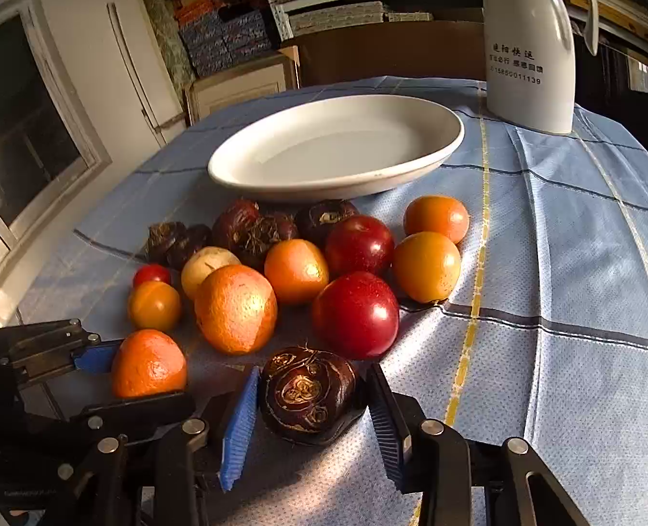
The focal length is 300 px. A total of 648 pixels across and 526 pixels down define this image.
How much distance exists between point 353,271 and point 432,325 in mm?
49

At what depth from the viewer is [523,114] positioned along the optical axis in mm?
293

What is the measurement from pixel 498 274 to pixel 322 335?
11.1cm

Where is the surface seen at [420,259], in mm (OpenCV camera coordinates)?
(47, -2, 139)

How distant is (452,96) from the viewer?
1.332ft

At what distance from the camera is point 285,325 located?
161 millimetres

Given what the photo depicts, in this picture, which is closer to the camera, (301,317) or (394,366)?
(394,366)

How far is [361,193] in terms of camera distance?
0.670 feet

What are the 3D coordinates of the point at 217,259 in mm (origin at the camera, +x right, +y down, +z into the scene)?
(-65, -3, 174)

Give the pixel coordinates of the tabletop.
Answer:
(578, 353)

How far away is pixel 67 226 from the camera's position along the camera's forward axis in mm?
913

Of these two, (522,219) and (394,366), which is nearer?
(394,366)

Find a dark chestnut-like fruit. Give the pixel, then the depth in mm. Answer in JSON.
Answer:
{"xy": [308, 394], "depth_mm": 101}

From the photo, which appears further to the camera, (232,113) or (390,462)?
(232,113)

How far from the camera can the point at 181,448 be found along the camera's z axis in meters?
0.060

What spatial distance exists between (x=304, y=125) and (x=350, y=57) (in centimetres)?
91.5

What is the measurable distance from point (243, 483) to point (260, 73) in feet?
4.560

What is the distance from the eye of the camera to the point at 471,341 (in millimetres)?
131

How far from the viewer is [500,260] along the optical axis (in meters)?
0.162
